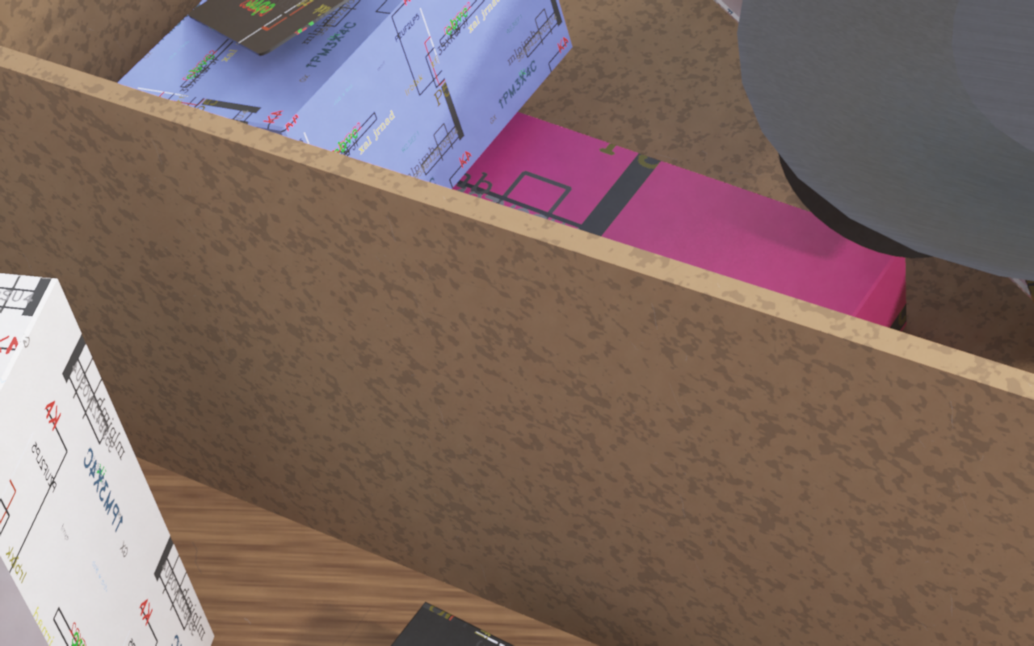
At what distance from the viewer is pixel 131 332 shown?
2.098 feet

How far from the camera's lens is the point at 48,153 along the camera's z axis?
589mm

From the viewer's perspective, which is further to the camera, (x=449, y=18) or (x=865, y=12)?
(x=449, y=18)

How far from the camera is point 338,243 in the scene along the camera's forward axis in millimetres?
546

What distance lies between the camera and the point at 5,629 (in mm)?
548

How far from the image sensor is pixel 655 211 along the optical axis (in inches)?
26.86

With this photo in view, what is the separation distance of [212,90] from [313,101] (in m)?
0.034

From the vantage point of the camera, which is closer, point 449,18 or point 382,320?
point 382,320

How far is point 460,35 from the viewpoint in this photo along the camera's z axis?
673 millimetres

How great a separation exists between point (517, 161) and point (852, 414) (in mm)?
242

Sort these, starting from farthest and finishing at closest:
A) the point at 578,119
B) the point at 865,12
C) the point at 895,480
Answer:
the point at 578,119 > the point at 865,12 > the point at 895,480

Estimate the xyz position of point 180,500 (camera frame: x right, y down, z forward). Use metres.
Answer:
(-0.104, 0.055, 0.686)

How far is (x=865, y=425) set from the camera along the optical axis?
1.598 ft

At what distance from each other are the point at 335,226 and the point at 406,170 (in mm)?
124

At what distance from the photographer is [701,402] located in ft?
1.685

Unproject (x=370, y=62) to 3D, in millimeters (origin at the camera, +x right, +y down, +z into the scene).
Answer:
(-42, -75, 639)

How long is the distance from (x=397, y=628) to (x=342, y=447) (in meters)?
0.059

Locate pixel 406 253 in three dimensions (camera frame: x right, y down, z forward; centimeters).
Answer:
(-2.6, -1.7, 53.3)

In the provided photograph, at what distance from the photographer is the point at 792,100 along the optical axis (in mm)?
571

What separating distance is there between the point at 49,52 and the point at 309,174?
0.714 feet

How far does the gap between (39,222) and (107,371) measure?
0.064m

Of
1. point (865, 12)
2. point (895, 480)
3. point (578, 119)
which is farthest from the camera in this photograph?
point (578, 119)
